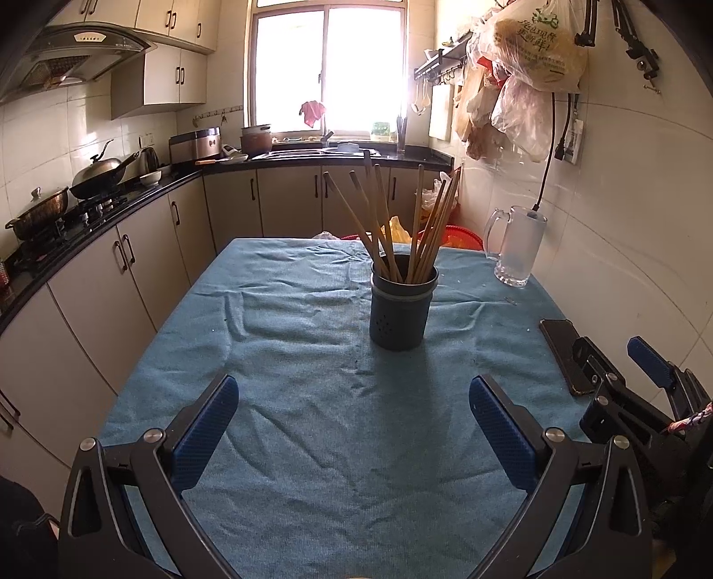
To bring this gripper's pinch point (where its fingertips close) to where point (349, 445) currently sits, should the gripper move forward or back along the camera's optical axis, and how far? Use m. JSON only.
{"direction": "forward", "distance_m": 0.112}

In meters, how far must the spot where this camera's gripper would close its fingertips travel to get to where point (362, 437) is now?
0.162

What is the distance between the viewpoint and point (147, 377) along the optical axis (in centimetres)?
27.2

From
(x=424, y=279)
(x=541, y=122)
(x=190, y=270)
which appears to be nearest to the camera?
(x=424, y=279)

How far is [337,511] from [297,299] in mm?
317

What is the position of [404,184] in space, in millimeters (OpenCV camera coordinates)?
(271, -615, 1392)

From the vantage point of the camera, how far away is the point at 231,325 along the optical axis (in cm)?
37.0

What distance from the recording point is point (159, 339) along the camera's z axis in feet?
1.081

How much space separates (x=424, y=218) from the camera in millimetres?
1277

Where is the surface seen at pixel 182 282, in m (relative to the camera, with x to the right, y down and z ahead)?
(-0.929, -0.079, 1.270)

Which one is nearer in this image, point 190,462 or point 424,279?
point 190,462

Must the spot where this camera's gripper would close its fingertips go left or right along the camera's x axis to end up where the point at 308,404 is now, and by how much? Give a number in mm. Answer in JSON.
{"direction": "left", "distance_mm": 50}

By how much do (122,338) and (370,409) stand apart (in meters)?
1.076

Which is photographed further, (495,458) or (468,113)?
(468,113)

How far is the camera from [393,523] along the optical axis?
177mm

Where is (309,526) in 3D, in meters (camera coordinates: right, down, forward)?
(-0.039, 0.197, 0.171)

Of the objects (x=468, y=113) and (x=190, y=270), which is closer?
(x=468, y=113)

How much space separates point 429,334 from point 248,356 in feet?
0.816

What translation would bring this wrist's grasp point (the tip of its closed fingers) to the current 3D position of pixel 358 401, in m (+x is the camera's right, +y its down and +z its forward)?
(0.004, 0.080, 0.156)

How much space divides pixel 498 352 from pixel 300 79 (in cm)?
213.0

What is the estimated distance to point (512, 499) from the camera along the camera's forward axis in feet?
0.595

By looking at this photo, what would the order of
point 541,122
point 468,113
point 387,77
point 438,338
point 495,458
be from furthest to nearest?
point 387,77 > point 468,113 > point 541,122 > point 438,338 > point 495,458

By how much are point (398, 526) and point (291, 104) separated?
7.375ft

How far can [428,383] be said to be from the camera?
310mm

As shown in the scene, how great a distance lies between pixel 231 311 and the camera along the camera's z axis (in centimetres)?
39.4

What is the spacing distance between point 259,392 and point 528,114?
868 mm

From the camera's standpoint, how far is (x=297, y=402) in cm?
28.0
